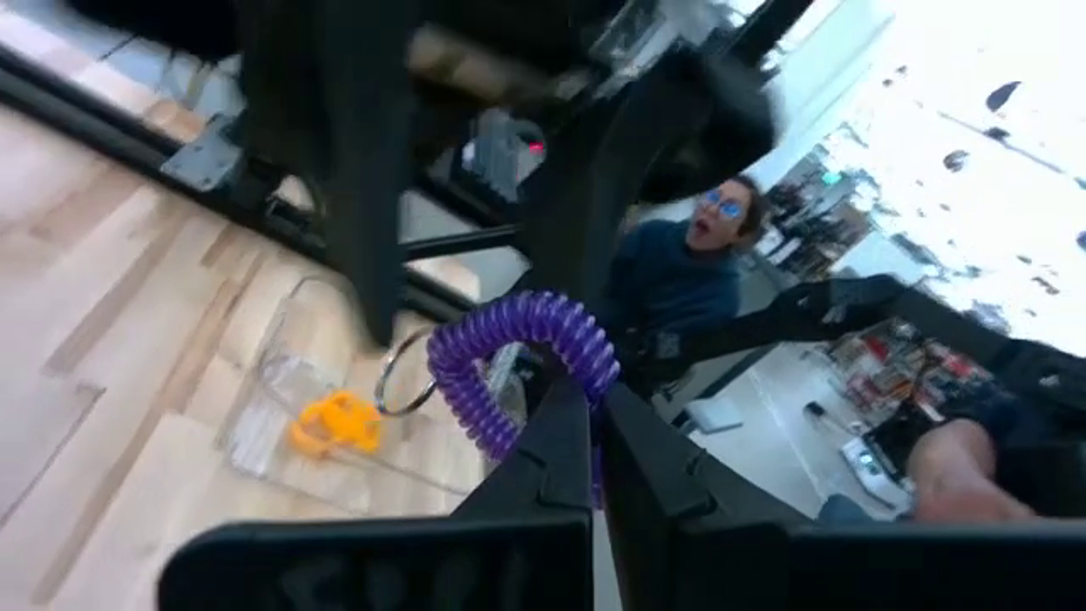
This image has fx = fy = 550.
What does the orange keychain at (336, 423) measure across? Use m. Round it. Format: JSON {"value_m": 0.05}
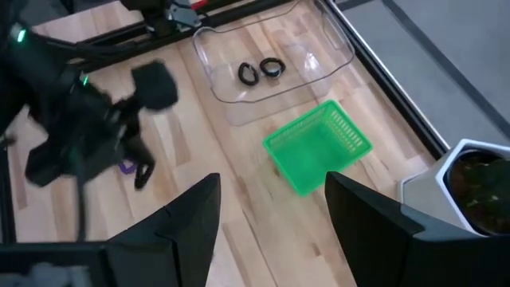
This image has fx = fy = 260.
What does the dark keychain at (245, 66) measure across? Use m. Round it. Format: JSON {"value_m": 0.05}
